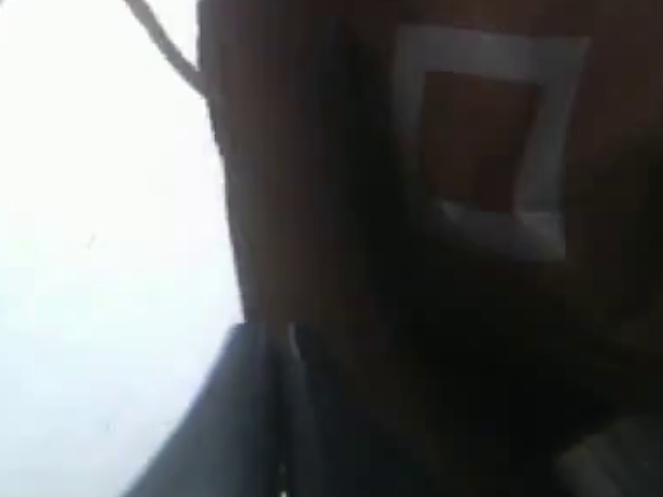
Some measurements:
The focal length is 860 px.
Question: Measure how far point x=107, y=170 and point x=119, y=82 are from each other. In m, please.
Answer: About 0.059 m apart.

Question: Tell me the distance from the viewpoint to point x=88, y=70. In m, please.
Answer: 0.529 m or so.

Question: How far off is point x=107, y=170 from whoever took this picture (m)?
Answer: Maybe 0.499 m.

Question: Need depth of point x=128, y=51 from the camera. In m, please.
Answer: Approximately 0.523 m.

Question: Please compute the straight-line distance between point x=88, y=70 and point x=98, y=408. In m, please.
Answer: Roughly 0.213 m in a straight line.

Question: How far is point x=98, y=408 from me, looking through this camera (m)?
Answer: It's roughly 0.451 m from the lens.

